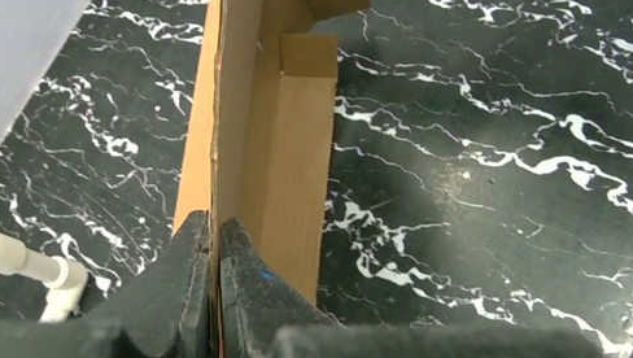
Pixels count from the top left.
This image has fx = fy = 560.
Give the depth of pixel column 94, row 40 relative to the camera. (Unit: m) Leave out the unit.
0.703
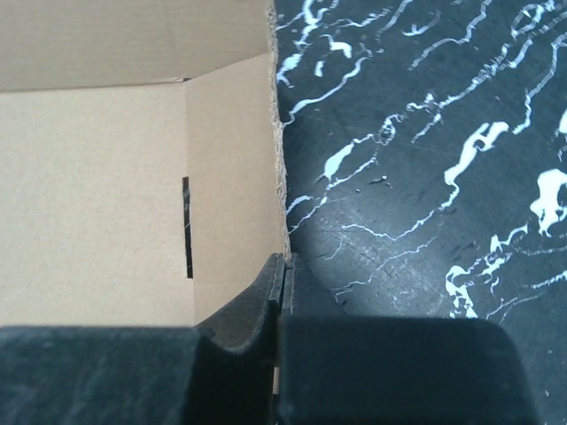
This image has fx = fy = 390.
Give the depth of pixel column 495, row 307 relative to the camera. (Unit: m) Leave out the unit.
0.211
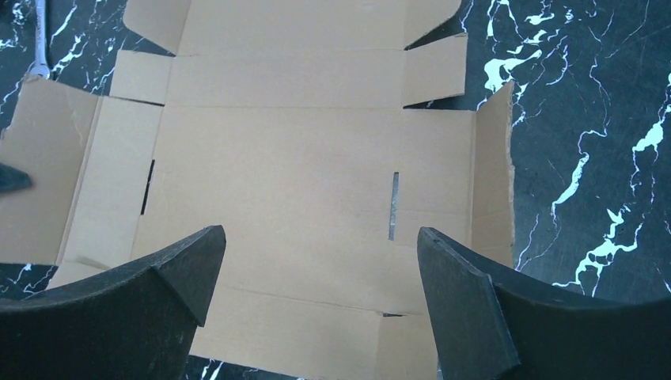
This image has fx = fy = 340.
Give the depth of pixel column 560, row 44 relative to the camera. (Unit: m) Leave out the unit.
0.297
